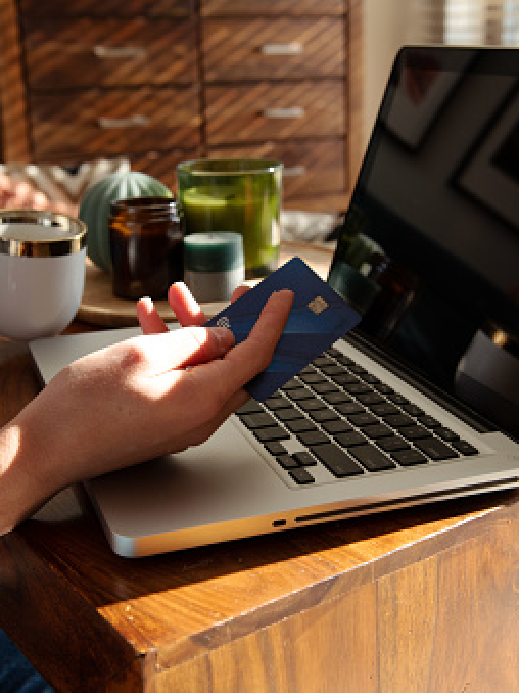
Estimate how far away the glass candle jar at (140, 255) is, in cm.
106.2
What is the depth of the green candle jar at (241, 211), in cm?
114.0
